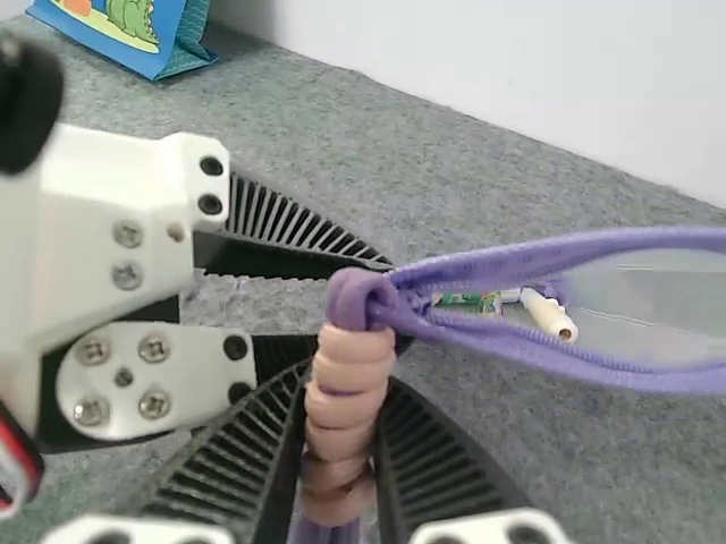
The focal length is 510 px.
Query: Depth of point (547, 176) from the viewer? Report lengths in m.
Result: Estimated at 0.446 m.
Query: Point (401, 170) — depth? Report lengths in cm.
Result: About 43.6 cm from the camera.
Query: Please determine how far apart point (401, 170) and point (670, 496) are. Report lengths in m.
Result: Estimated: 0.297 m.
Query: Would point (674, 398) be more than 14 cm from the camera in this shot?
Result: yep
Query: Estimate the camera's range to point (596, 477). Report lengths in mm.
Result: I'd say 269 mm.
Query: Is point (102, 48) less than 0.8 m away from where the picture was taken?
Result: yep
